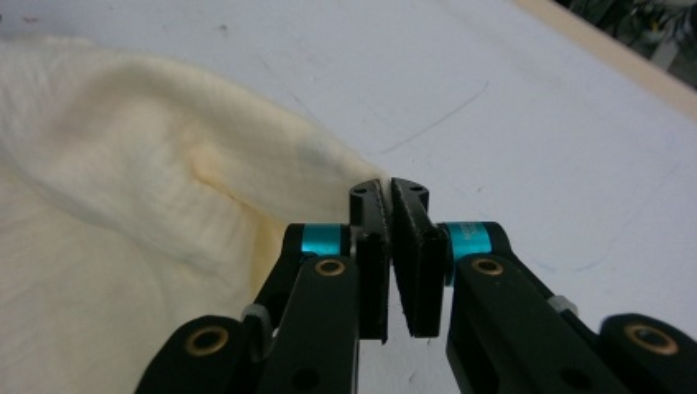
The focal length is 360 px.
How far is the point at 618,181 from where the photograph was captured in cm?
23.5

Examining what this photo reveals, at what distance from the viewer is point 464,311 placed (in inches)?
2.68

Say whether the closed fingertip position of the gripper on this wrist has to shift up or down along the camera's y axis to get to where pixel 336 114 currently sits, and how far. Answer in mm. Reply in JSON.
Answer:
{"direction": "up", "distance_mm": 62}

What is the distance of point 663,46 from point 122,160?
1837 millimetres

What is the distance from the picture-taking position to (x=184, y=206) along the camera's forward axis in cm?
15.3

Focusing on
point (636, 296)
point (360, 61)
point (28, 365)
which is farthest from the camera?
point (360, 61)

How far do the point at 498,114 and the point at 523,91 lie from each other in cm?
3.6

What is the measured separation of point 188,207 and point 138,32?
0.630ft

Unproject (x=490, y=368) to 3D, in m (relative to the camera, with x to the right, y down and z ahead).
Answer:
(0.025, 0.030, 0.062)

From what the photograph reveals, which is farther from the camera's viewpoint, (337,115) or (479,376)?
(337,115)

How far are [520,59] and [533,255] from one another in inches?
6.91

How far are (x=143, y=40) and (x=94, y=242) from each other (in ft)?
0.532

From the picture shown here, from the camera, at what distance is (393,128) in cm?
24.1

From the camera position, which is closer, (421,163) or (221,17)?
(421,163)

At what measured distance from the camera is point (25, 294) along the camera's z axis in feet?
0.546

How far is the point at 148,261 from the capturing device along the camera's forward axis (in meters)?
0.178

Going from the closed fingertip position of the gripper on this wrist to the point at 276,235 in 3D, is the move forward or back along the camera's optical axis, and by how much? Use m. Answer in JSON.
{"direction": "forward", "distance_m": 0.068}

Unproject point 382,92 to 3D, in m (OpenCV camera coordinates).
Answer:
(0.025, -0.075, 0.257)

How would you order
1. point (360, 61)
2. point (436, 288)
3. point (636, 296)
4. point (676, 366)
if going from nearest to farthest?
point (676, 366), point (436, 288), point (636, 296), point (360, 61)

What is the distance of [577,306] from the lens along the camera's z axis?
18.8 cm

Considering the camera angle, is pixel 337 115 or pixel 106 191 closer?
pixel 106 191

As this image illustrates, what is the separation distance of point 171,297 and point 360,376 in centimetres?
9.6

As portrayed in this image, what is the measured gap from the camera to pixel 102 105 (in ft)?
0.504

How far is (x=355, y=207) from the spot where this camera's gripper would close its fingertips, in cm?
1.9

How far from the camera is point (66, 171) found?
160 millimetres

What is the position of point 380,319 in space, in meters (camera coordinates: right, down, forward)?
(0.007, 0.027, 0.079)

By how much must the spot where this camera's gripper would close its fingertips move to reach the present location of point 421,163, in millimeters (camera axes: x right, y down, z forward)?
(38, -28, 115)
